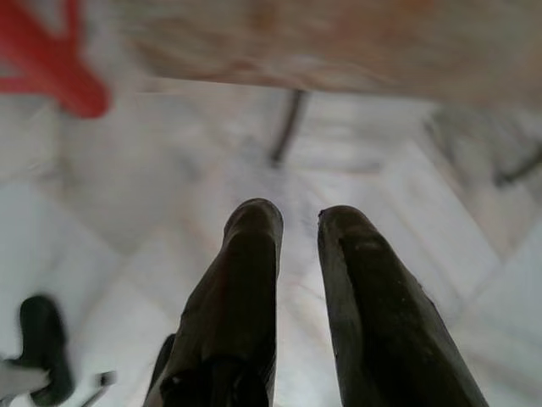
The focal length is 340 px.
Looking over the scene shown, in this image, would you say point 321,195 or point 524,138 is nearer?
point 321,195

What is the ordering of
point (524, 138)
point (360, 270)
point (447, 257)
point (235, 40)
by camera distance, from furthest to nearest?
point (524, 138) → point (447, 257) → point (235, 40) → point (360, 270)

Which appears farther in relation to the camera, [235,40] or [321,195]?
[321,195]

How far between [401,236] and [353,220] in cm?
66.6

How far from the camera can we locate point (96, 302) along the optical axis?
2.015 ft

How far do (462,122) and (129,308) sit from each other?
0.830m

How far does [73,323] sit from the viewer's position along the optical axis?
1.990 ft

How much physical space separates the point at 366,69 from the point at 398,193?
1.281 feet

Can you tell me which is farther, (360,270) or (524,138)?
(524,138)

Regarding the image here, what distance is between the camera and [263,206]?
96mm

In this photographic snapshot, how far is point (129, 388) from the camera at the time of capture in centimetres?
60.6

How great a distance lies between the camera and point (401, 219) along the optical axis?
0.700 m

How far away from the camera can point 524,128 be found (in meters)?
0.827

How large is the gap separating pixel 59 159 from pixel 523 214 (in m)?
1.009

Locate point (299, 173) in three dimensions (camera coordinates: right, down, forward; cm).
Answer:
(6.2, -5.3, 68.0)

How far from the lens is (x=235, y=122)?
0.679 m

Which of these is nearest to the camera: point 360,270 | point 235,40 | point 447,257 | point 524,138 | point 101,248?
point 360,270

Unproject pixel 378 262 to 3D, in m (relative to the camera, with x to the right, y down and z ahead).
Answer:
(0.021, 0.012, 0.065)

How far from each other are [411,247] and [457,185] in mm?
192

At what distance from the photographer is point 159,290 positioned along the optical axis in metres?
0.629

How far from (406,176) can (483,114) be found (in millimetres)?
293

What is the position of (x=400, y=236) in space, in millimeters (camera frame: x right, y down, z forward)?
(273, 76, 694)

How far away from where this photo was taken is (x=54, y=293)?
1.996 feet
